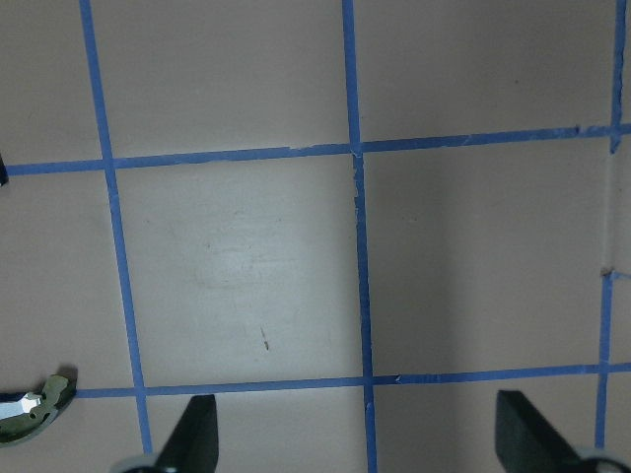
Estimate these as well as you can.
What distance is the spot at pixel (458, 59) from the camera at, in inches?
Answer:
Roughly 16.5 inches.
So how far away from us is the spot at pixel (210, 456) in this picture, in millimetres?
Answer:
Roughly 137 millimetres.
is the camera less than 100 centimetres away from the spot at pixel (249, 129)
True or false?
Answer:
True.
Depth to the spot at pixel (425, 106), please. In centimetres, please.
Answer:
Roughly 42.8 centimetres.
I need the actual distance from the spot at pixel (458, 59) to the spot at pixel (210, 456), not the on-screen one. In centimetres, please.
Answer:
Roughly 39.8 centimetres.
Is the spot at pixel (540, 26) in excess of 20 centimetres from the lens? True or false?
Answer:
True.
